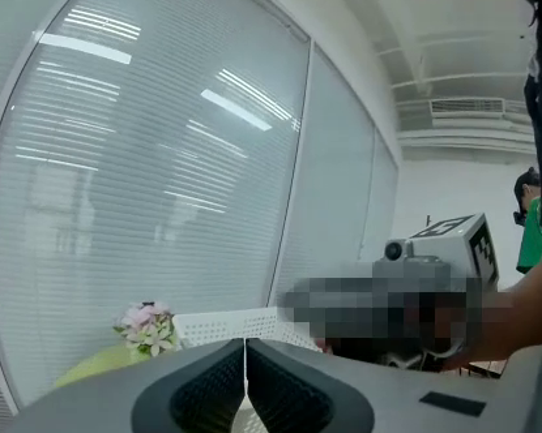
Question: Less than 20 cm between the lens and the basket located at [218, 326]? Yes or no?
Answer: no

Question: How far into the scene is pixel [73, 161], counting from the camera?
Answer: 37.2 cm

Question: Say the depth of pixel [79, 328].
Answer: 36.5 cm

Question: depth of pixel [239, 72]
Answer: 74.6 cm

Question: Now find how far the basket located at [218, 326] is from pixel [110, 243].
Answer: 39.5 cm

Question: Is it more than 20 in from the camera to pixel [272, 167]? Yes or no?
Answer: yes

